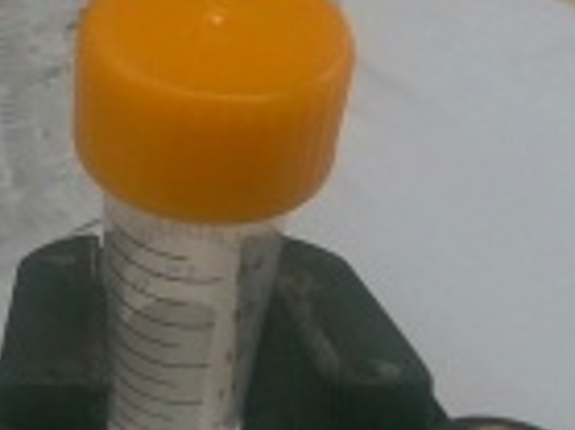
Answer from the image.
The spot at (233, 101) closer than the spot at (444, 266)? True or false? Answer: true
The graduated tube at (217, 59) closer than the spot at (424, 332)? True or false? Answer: true
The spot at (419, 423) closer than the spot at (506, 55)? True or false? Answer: true
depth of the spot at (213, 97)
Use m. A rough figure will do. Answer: 0.06
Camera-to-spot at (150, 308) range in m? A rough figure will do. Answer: 0.08
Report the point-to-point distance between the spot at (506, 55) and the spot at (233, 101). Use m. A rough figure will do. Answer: 0.37
